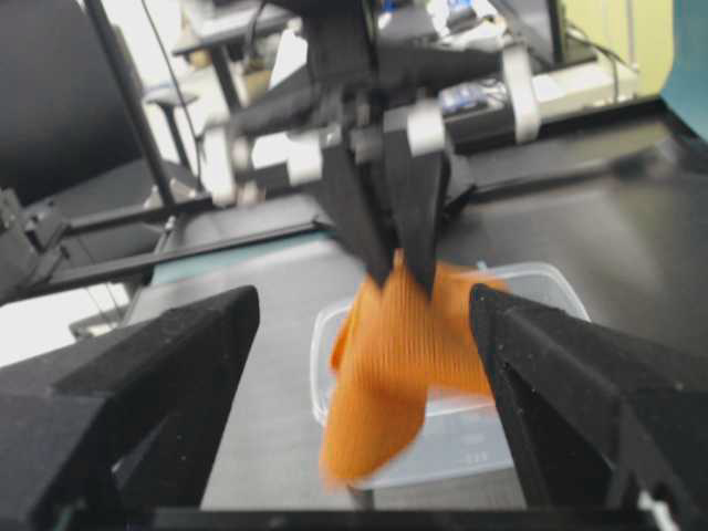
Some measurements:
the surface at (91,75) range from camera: 147 cm
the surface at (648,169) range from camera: 73 cm
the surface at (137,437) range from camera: 9 cm
